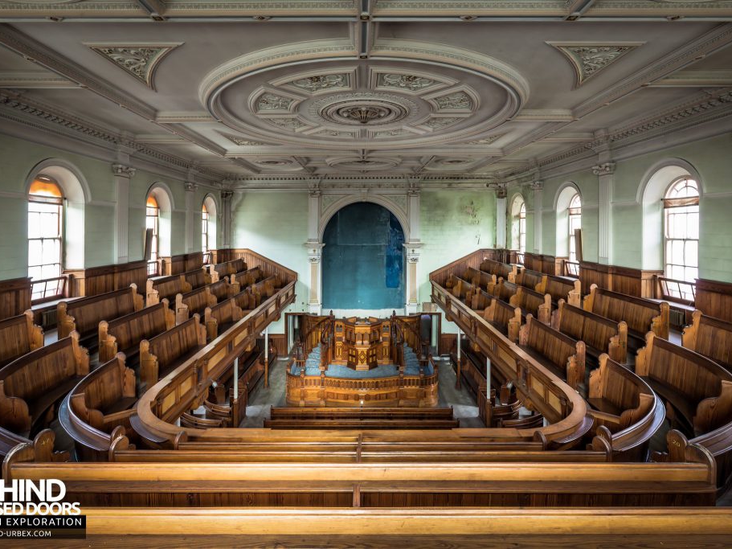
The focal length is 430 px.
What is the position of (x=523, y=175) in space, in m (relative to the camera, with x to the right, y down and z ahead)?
(5.01, -3.14, 13.65)

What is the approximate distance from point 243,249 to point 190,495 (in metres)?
14.4

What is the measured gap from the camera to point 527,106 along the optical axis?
7.29m

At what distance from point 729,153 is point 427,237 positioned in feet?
34.2

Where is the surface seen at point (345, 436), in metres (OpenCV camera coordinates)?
(-0.19, 1.51, 4.00)

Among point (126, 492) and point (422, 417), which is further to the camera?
point (422, 417)

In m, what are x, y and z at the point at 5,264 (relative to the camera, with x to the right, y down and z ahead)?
(-5.54, -0.15, 6.57)

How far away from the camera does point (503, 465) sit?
2737 millimetres

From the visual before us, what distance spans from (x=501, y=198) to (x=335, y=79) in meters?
11.2

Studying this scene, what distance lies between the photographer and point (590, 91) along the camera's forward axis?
6470 mm

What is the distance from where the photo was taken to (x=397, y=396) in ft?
38.3

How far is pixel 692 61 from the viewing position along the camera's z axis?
5.07 meters

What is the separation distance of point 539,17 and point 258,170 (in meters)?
11.4

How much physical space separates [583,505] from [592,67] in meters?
5.25

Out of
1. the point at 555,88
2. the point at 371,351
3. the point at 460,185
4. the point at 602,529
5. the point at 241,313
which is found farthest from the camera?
the point at 460,185

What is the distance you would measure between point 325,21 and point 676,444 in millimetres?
4639

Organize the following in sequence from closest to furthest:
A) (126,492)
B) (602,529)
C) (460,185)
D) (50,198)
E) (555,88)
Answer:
(602,529), (126,492), (555,88), (50,198), (460,185)

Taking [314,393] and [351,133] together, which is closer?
[351,133]

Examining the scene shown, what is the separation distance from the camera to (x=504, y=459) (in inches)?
124

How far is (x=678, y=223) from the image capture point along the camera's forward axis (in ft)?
26.5

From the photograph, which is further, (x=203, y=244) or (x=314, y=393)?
(x=203, y=244)

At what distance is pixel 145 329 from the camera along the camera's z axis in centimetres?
706

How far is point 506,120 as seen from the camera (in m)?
7.66
